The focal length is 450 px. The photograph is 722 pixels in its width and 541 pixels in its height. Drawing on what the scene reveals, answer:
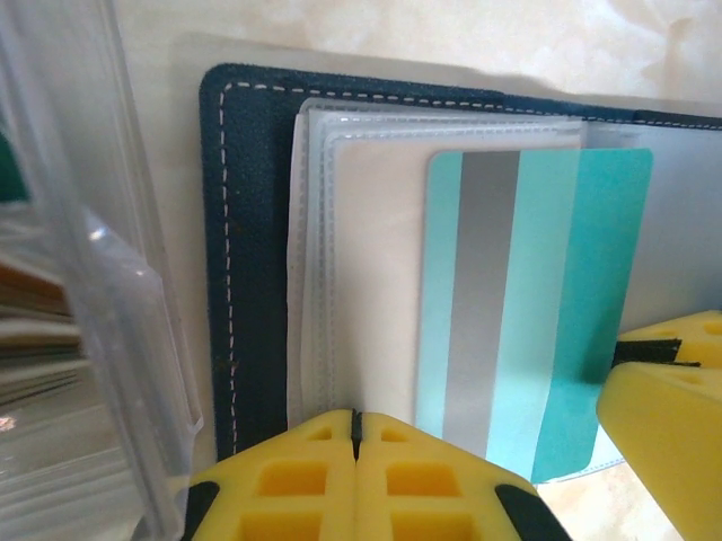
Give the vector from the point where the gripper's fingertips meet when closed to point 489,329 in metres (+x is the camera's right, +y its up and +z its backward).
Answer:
(0.029, 0.022, -0.003)

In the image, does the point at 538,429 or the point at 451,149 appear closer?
the point at 451,149

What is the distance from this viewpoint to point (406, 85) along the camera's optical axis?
0.086 metres

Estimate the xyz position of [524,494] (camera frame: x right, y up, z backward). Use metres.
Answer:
(0.024, -0.030, -0.061)

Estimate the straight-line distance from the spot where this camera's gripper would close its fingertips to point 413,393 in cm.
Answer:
1.5

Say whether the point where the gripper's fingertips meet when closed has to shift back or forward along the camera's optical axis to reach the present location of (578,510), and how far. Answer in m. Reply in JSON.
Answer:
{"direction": "forward", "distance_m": 0.051}

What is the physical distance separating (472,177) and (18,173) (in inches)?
2.96

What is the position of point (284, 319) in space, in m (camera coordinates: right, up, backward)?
(-0.013, -0.008, -0.082)

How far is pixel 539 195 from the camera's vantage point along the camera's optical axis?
0.297 feet

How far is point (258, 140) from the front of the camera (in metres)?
0.074

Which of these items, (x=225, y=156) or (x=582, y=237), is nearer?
(x=225, y=156)

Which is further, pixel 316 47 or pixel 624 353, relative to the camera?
pixel 624 353

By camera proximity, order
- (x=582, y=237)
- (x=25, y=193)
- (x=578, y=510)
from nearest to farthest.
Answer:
1. (x=25, y=193)
2. (x=582, y=237)
3. (x=578, y=510)

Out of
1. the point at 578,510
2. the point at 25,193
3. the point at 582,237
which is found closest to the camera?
the point at 25,193

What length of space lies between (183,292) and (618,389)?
0.310 feet

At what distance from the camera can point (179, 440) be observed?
0.280 ft

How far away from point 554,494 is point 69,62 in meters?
0.163

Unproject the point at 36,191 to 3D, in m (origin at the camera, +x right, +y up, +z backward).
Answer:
(-0.048, 0.013, -0.067)

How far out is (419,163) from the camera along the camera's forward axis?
81 mm

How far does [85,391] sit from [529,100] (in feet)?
0.350

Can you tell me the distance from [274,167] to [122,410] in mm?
51

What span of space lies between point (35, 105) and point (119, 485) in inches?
2.66

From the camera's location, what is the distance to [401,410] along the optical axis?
3.76 inches

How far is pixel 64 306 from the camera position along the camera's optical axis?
7.1cm

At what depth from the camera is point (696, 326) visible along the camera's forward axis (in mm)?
115

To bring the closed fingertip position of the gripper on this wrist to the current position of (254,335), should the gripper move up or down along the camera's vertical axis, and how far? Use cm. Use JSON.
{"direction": "up", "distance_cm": 2.3}

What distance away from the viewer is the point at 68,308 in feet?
0.235
